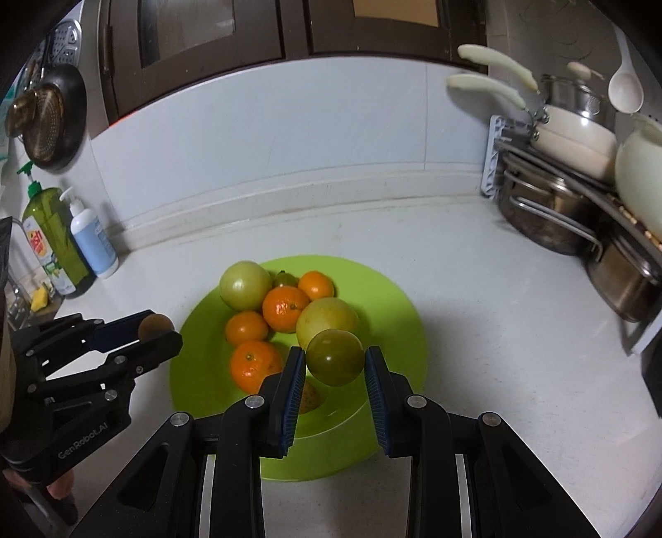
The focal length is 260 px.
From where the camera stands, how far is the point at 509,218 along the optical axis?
342 mm

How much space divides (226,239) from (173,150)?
0.182 m

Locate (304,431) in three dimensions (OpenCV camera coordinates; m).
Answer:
(-0.021, 0.102, 0.155)

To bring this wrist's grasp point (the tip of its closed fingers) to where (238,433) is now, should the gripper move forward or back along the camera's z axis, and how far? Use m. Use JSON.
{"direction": "back", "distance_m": 0.071}

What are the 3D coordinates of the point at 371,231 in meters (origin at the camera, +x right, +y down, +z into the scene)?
(0.051, -0.075, 0.346)

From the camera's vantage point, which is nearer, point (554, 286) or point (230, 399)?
point (230, 399)

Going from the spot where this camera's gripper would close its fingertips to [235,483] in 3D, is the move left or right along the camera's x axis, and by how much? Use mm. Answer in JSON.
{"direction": "left", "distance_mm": 23}

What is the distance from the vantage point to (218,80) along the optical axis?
0.252m

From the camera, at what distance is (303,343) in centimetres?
17.9

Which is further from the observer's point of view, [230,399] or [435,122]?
[435,122]

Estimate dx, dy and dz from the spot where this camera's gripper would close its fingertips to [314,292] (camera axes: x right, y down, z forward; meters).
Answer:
(-0.019, -0.029, 0.096)

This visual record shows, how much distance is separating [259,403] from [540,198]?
39.9 cm

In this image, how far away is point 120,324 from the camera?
124 millimetres

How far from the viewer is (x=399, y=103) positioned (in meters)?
0.316

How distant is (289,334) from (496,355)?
18.9 centimetres

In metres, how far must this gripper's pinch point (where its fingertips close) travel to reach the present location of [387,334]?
0.086

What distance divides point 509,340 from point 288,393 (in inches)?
8.53

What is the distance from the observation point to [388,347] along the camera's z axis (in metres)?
0.194

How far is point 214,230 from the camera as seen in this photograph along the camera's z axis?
0.395 metres

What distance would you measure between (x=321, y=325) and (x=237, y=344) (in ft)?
0.260

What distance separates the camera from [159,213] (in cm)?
37.0

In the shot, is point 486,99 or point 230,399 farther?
point 486,99

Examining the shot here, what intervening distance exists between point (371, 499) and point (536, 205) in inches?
14.68

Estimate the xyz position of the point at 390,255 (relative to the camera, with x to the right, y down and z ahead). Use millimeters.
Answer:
(67, -36, 303)

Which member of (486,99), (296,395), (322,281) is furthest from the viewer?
(486,99)

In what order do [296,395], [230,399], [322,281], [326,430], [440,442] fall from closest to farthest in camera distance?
[440,442] < [296,395] < [326,430] < [230,399] < [322,281]

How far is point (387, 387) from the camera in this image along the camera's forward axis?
82mm
